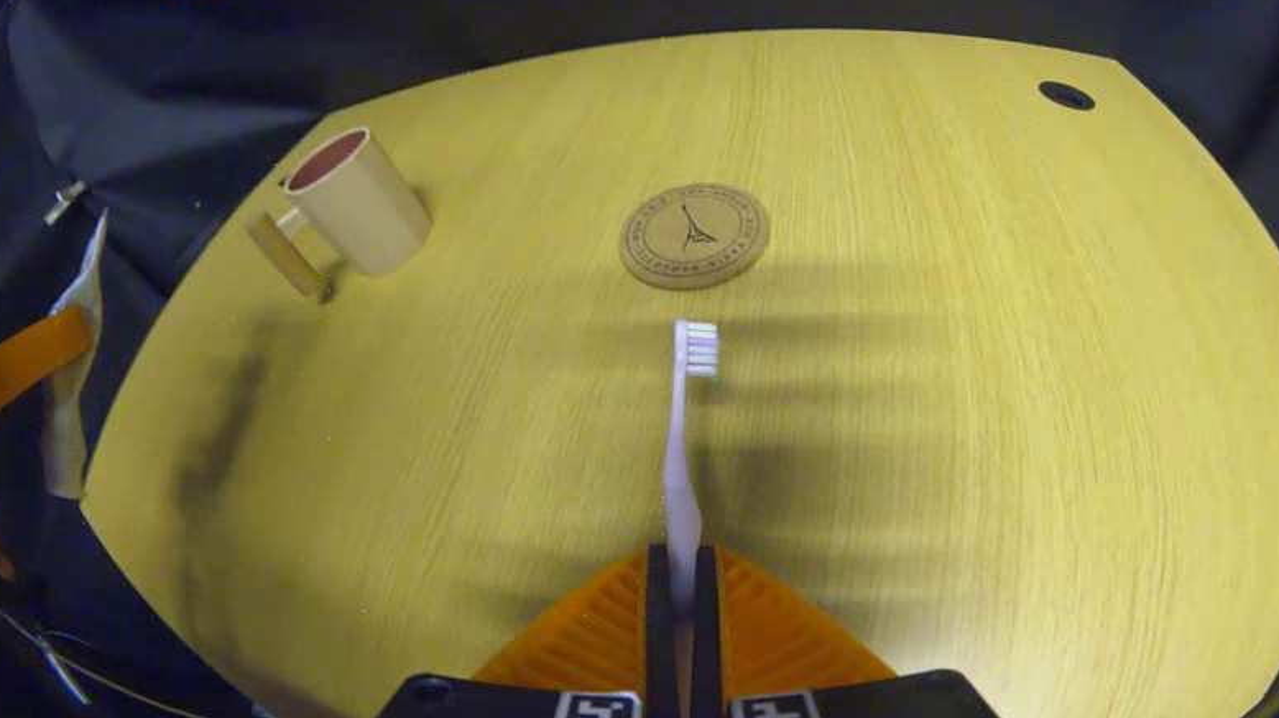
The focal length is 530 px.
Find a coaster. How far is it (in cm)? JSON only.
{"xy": [694, 235], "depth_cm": 33.0}
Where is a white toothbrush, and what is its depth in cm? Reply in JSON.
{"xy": [683, 515], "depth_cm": 14.8}
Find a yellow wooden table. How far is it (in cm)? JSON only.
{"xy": [1005, 378], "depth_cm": 23.0}
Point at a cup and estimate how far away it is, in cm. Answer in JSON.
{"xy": [357, 201], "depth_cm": 31.4}
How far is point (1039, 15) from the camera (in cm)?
35.2
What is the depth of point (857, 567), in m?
0.198
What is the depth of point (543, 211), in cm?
38.0
